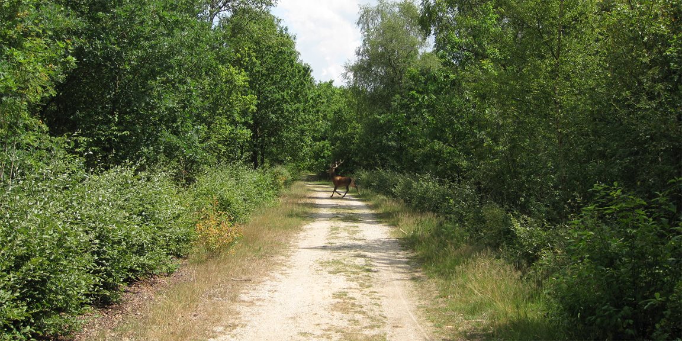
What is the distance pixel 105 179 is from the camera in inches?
303

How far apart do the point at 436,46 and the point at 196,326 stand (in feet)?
60.0

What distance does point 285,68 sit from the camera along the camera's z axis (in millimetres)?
26922

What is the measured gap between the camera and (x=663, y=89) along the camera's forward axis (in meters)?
7.56

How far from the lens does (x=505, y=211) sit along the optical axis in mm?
12297

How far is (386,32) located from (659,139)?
2420 cm

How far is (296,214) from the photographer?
2070cm

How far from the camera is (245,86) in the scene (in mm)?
22906

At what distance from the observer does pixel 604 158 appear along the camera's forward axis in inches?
344

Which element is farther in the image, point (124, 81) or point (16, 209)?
point (124, 81)

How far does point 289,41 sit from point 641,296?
1074 inches

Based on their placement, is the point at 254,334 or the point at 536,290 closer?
the point at 254,334

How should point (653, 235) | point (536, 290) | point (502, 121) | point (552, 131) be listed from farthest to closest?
1. point (502, 121)
2. point (552, 131)
3. point (536, 290)
4. point (653, 235)

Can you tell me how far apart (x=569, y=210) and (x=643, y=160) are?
74.9 inches

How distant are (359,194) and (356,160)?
13474 millimetres

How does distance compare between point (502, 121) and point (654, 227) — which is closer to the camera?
point (654, 227)

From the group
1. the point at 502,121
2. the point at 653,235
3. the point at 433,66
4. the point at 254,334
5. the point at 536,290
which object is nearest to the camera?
the point at 653,235

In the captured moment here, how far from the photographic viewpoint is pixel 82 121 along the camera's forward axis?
12180mm

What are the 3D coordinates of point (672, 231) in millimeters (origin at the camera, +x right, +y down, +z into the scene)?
(4421, 810, 6680)

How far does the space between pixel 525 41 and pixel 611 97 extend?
5.14 meters

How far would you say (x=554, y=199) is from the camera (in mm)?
10023

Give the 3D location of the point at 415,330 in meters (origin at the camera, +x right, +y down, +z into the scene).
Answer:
(0.96, 2.05, 6.44)

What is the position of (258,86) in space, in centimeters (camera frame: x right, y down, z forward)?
(-429, -436, 2602)
